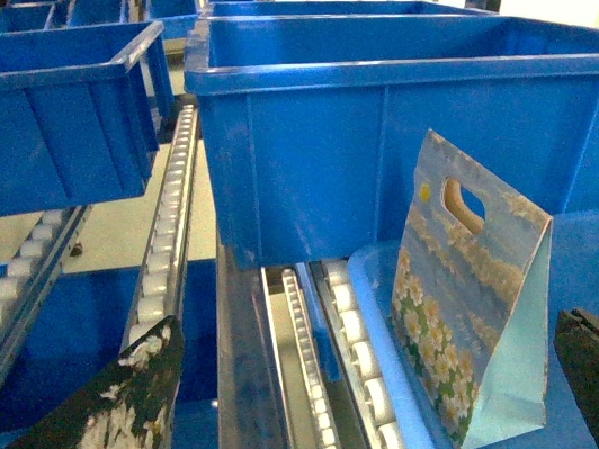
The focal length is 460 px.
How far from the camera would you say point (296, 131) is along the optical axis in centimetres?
34.1

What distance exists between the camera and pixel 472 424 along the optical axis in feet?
0.818

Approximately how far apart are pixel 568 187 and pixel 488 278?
0.269 m

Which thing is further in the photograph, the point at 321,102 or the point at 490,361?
the point at 321,102

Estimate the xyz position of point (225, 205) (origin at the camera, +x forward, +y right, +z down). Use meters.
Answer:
(0.367, -0.058, -0.015)

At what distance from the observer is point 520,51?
64.4 centimetres

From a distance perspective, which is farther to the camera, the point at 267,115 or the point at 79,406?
the point at 267,115

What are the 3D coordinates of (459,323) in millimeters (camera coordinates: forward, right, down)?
(248, 90, 56)

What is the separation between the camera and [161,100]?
85.0cm

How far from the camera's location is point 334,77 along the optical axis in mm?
320

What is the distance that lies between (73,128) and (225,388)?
1.268 feet

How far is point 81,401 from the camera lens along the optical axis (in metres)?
0.073

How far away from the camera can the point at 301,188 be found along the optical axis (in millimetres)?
368

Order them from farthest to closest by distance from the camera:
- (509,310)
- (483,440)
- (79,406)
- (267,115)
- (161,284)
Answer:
(161,284), (267,115), (483,440), (509,310), (79,406)

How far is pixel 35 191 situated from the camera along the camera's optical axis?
57.7 cm

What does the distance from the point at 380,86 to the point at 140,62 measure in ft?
1.490

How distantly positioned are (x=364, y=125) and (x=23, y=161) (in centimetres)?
42.6

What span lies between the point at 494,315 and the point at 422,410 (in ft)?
0.329

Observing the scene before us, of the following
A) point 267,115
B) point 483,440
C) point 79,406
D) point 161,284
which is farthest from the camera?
point 161,284

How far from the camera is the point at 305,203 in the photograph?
1.235 feet

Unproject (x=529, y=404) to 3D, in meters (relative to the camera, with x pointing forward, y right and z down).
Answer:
(0.244, 0.129, 0.101)

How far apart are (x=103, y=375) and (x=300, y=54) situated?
0.623 meters

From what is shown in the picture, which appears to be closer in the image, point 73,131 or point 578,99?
point 578,99
